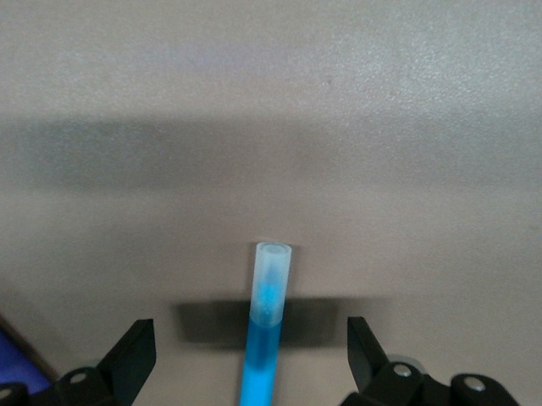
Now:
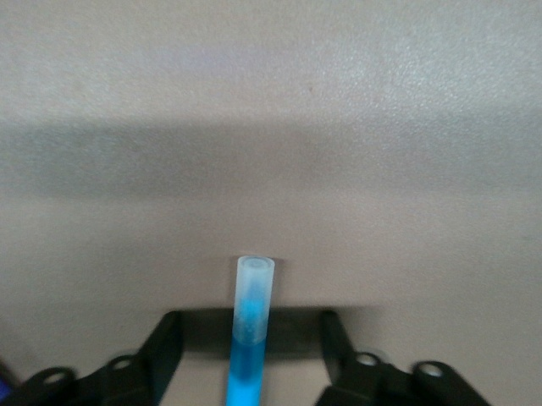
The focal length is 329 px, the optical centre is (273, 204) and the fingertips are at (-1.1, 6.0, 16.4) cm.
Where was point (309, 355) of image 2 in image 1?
[321, 343]
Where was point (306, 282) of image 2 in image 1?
[320, 269]
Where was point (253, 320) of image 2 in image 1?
[271, 303]
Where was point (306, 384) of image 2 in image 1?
[318, 373]
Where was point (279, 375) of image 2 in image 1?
[292, 364]
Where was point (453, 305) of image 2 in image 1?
[461, 292]
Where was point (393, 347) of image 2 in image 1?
[403, 332]
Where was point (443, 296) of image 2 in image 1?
[452, 283]
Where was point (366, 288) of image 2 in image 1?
[378, 274]
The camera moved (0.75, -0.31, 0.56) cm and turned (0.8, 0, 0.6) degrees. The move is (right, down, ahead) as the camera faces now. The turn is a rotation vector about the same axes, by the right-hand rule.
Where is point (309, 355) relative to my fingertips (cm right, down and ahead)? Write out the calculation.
Same point in image 1: (321, 343)
Lens distortion: small
Without the rotation = (321, 343) rotated by (-0.8, 0, -0.6) degrees = (323, 348)
Shift in x = 323 - 309 = 14 px
Pixels from centre = 323 - 273 = 50 px
Depth = (focal length * move right - pixels from centre * move ahead) / shift = (329 * 0.75 - 50 * 0.56) / 14 = (246.75 - 28) / 14 = 218.75 / 14 = 15.6 cm
Right of the camera = (x - centre x) * depth / focal length = (309 - 273) * 15.6 / 329 = 1.7 cm
Down from the camera = (y - centre y) * depth / focal length = (355 - 204) * 15.6 / 329 = 7.2 cm
Offset = (right, down, depth) - fingertips = (1.7, 7.2, 15.6) - (-1.1, 6.0, 16.4) = (2.8, 1.2, -0.8) cm
Between the fingers? maybe
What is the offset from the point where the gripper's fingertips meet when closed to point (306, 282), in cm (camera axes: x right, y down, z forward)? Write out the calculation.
Same point in image 1: (320, 269)
Lens distortion: small
Without the rotation = (320, 269) rotated by (-0.8, 0, -0.6) degrees = (321, 273)
Shift in x = 321 - 306 = 15 px
Pixels from centre = 321 - 273 = 48 px
Depth = (focal length * move right - pixels from centre * move ahead) / shift = (329 * 0.75 - 48 * 0.56) / 15 = (246.75 - 26.88) / 15 = 219.87 / 15 = 14.7 cm
Right of the camera = (x - centre x) * depth / focal length = (306 - 273) * 14.7 / 329 = 1.5 cm
Down from the camera = (y - centre y) * depth / focal length = (282 - 204) * 14.7 / 329 = 3.5 cm
Offset = (right, down, depth) - fingertips = (1.5, 3.5, 14.7) - (-1.1, 6.0, 16.4) = (2.6, -2.5, -1.7) cm
Between the fingers? no
